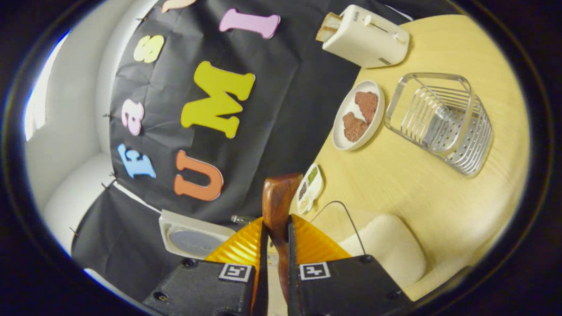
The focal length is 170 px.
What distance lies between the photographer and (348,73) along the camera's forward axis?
2.068 feet

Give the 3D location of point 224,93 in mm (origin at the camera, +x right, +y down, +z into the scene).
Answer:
(-261, -338, 711)

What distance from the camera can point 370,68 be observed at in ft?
1.323

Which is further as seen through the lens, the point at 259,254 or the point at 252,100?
the point at 252,100

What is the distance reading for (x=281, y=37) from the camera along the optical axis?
57.0 centimetres

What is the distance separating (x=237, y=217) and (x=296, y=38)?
0.877 meters

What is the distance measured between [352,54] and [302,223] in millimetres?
438

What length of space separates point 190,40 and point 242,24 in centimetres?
28.7

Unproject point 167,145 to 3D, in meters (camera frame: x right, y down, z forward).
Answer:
(-0.597, -0.066, 0.754)

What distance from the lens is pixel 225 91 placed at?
0.704 meters

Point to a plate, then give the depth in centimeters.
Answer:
(354, 139), 38.1 centimeters

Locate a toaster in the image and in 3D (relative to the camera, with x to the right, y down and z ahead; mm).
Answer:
(365, 36), at (172, -266, 218)

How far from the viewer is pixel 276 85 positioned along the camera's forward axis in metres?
0.692

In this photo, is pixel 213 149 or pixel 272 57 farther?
pixel 213 149

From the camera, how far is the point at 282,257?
0.383 feet

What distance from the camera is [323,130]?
0.770 meters

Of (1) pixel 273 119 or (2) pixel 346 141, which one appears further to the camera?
(1) pixel 273 119

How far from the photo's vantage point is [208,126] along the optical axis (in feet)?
2.493

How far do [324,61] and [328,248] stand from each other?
773mm
